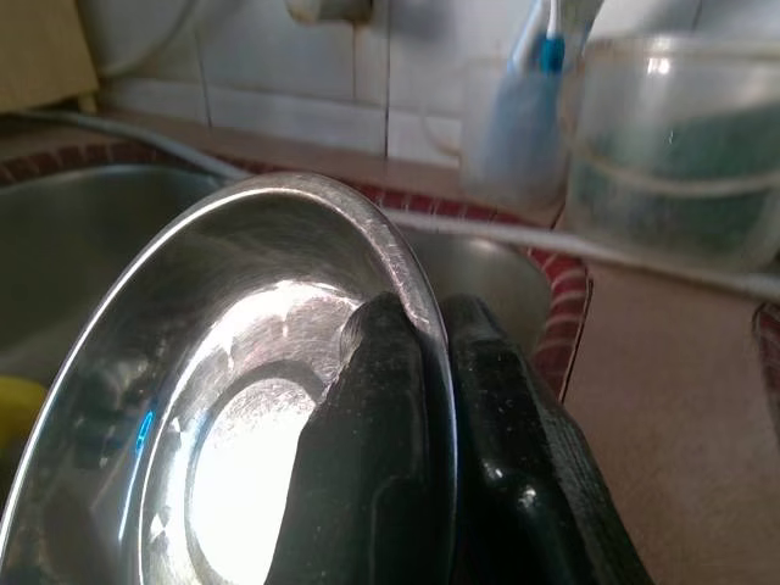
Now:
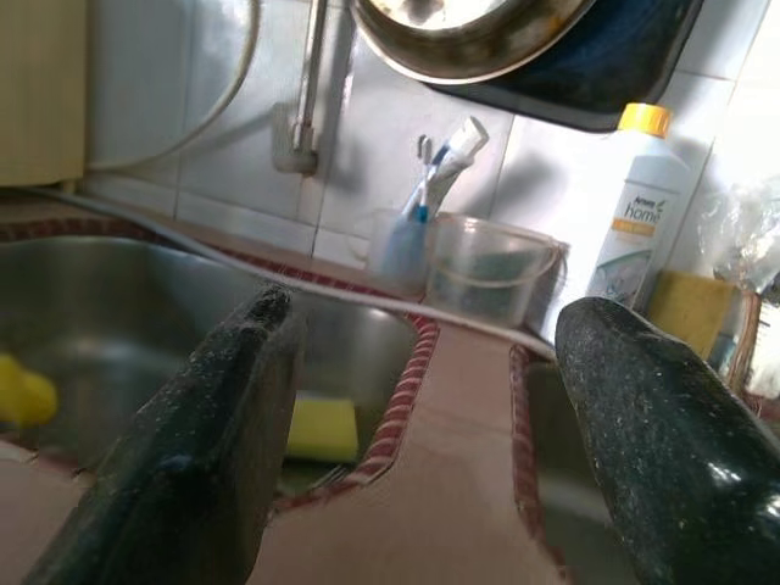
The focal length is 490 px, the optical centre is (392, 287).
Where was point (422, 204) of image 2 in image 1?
[551, 32]
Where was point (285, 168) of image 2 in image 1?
[308, 15]
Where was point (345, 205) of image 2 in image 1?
[422, 64]
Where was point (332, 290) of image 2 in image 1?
[408, 216]
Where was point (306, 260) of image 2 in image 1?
[378, 166]
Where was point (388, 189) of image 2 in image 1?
[491, 21]
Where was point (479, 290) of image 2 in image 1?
[679, 203]
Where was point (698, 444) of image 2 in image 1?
on the gripper
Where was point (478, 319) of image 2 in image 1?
[675, 258]
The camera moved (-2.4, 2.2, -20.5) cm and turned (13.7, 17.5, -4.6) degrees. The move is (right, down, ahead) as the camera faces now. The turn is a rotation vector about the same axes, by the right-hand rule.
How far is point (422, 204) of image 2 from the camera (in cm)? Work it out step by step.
In image 1: (551, 32)
Lens distortion: small
With the camera's turn undone = (551, 32) rotated by (-13.7, -17.5, 4.6) degrees = (402, 182)
Parallax in y = 182 - 204 = -22 px
Pixels from centre = 182 - 287 = -105 px
Depth = (focal length · move down - pixels from centre · move ahead) / parallax = (490 · 2.2 - (-105) · (-20.5)) / (-22) = (1078 - 2152.5) / (-22) = -1074.5 / (-22) = 48.8 cm
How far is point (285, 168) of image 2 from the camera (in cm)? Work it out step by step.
In image 1: (308, 15)
Lens distortion: small
With the camera's turn undone = (308, 15) rotated by (-13.7, -17.5, 4.6) degrees = (176, 124)
Parallax in x = 176 - 285 = -109 px
Pixels from centre = 176 - 392 = -216 px
Depth = (focal length · move right - pixels from centre · move ahead) / parallax = (490 · (-2.4) - (-216) · (-20.5)) / (-109) = (-1176 - 4428) / (-109) = -5604 / (-109) = 51.4 cm
